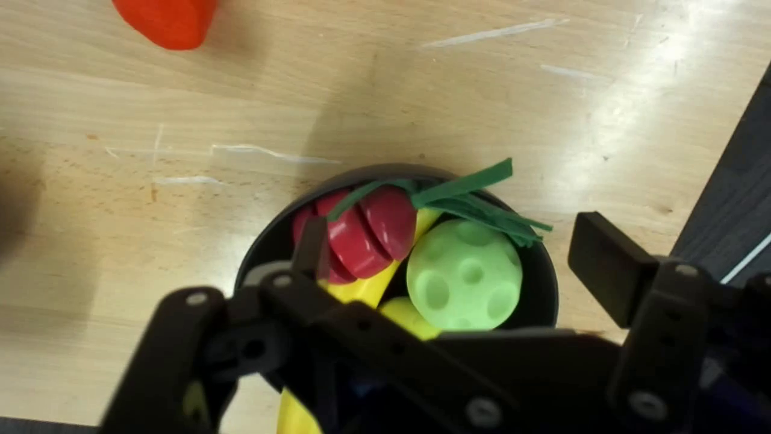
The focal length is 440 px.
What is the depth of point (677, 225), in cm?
28.1
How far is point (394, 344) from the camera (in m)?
0.083
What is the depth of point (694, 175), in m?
0.266
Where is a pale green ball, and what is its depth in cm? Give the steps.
Pixel: (467, 273)
Edge pixels: (407, 274), (523, 274)
Size in the image = 523 - 407 = 116 px
True size ~ 5.9 cm
Distance from the camera = focal length * true size / size in the image = 440 * 5.9 / 116 = 22.4 cm
